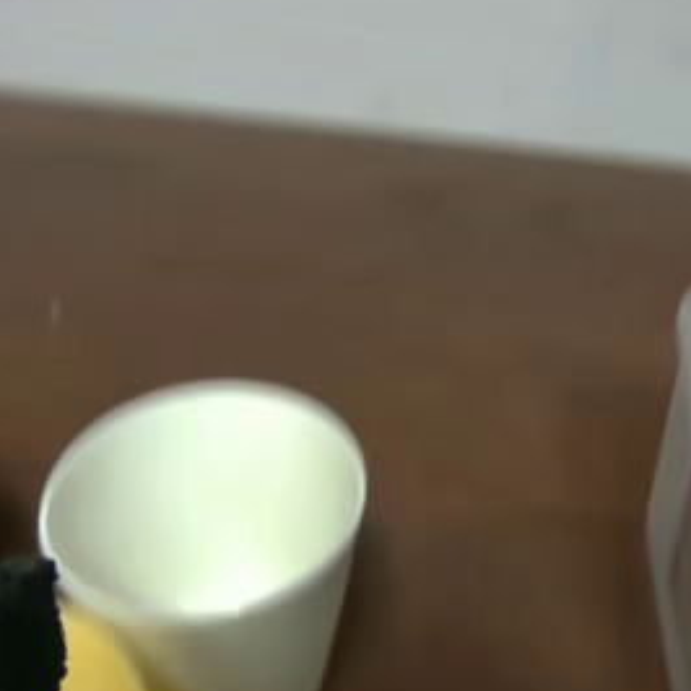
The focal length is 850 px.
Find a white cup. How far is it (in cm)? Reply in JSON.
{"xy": [206, 484], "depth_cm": 24.2}
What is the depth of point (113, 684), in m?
0.169
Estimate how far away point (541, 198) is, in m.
0.538
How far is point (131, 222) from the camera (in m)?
0.466
